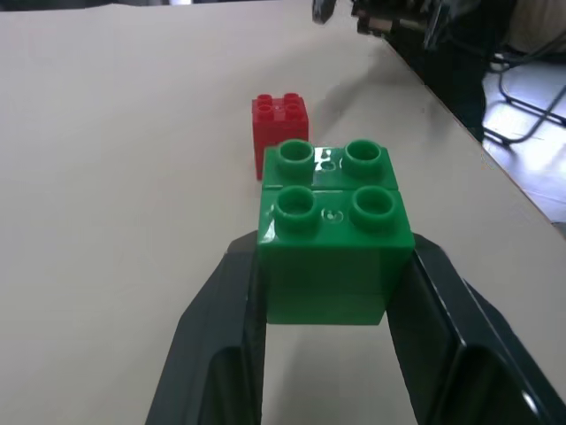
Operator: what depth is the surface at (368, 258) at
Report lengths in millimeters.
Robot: 76 millimeters.
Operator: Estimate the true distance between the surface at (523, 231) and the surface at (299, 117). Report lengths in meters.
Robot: 0.130 meters.
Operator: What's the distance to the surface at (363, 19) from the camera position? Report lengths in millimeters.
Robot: 276 millimeters.
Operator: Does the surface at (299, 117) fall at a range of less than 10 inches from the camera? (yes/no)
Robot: Yes.
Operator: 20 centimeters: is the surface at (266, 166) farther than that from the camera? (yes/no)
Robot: No.
